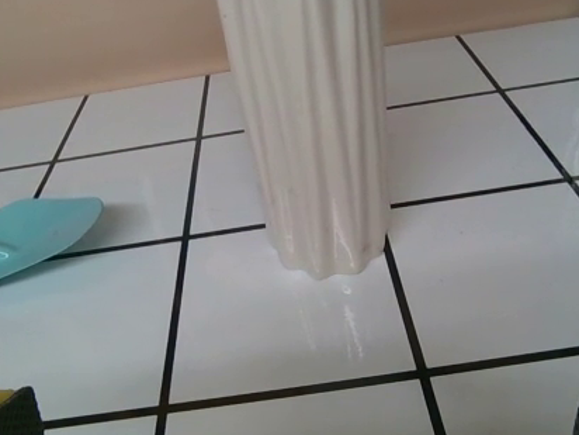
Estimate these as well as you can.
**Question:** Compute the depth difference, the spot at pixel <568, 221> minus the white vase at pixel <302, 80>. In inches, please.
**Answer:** about 2.7 inches

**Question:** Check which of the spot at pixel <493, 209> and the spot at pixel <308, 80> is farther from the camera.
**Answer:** the spot at pixel <493, 209>

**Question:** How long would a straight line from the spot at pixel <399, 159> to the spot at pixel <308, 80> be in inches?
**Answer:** about 5.5 inches

